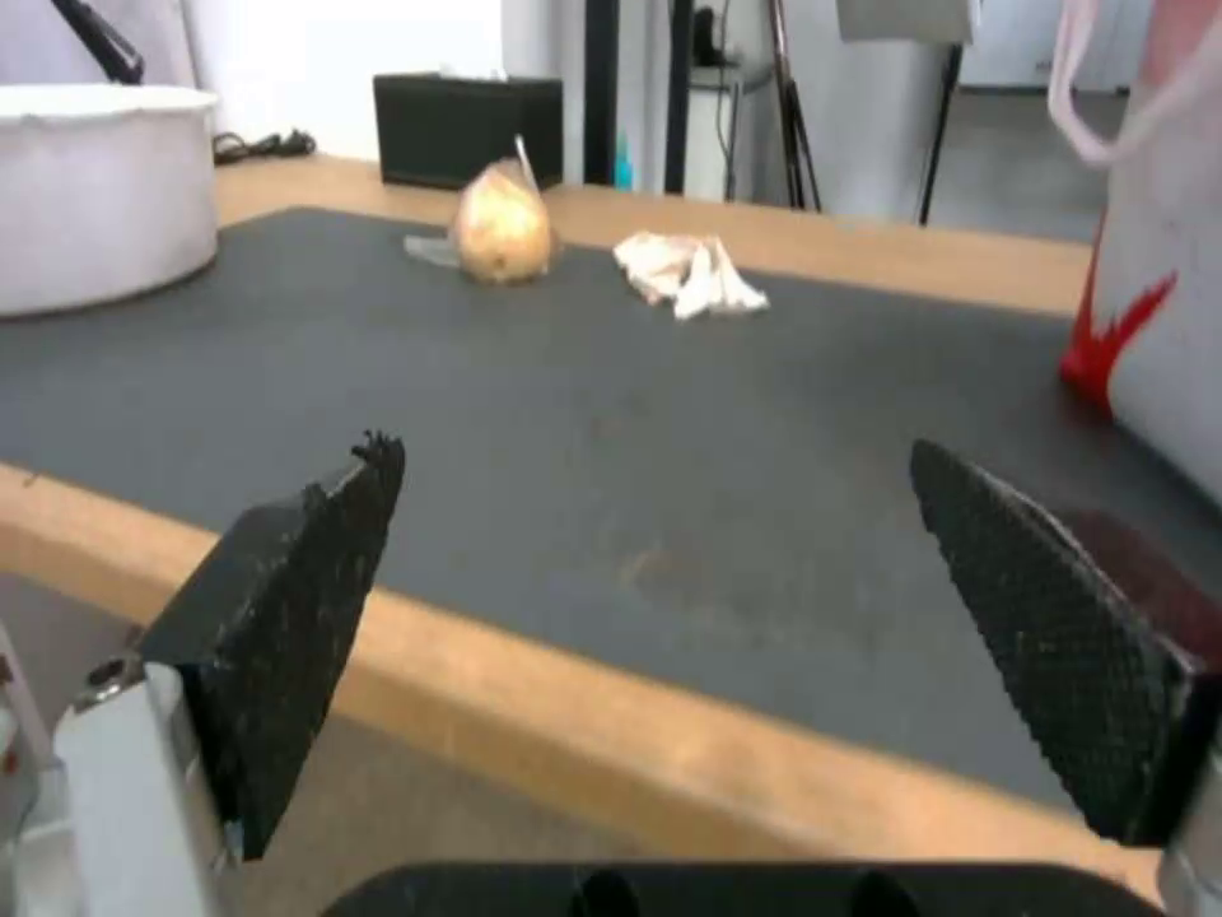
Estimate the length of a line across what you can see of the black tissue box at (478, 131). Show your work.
True size ≈ 23.7 cm
Endpoints: (377, 131), (561, 131)
Size in the image = 561 - 377 = 184 px
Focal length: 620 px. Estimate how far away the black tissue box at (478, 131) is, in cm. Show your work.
Depth = focal length × true size / size in the image = 620 × 23.7 / 184 = 79.9 cm
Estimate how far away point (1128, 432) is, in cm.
33.2
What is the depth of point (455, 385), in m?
0.351
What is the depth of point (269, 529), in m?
0.089
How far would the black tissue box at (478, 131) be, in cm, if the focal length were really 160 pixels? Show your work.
Depth = focal length × true size / size in the image = 160 × 23.7 / 184 = 20.6 cm
